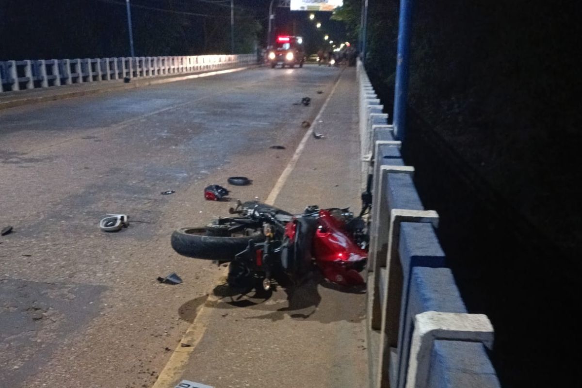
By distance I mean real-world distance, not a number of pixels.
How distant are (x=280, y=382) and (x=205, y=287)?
1.58 m

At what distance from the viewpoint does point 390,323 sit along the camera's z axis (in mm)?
2617

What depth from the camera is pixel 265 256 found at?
4305 mm

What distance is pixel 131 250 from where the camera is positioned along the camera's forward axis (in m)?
5.47

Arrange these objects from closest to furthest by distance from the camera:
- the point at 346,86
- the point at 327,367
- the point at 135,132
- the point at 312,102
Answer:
the point at 327,367 < the point at 135,132 < the point at 312,102 < the point at 346,86

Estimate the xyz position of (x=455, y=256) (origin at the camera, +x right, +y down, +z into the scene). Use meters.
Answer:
(2.41, 0.92, 8.35)

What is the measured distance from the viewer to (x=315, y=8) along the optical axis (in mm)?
65500

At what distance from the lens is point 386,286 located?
267 cm

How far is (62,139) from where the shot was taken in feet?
37.6

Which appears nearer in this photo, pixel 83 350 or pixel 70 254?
pixel 83 350

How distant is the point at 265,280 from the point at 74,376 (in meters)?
1.55

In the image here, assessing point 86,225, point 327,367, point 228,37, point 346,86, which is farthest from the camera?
point 228,37

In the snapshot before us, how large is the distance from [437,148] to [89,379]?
9.26 metres

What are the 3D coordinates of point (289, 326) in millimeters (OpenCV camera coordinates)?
(-12, 923, 3980)

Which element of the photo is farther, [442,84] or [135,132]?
[442,84]

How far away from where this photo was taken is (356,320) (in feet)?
13.3

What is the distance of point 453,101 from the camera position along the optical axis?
21484 mm

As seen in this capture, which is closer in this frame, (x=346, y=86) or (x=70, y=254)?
(x=70, y=254)

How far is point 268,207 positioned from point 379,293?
214cm

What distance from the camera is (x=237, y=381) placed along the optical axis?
331cm

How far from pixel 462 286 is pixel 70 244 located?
463 centimetres

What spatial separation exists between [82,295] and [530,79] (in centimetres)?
1545

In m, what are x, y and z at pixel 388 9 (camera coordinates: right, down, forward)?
(5.40, -10.25, 31.66)
